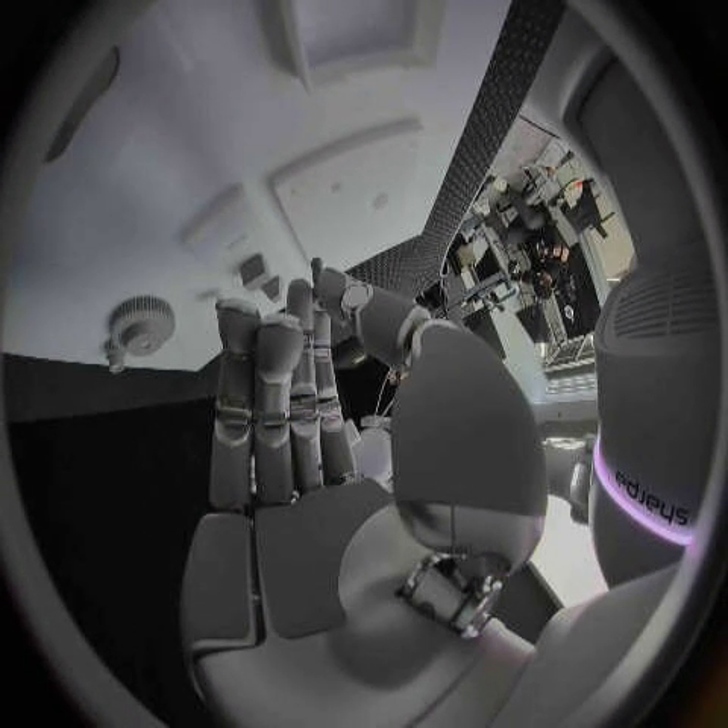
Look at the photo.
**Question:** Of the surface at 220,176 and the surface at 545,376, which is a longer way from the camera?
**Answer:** the surface at 545,376

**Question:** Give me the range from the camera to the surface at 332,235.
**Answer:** around 0.180 metres

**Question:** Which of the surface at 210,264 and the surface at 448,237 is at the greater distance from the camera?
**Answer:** the surface at 448,237

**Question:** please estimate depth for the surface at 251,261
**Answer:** around 0.143 metres

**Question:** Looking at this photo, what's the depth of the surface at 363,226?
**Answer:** around 0.190 metres

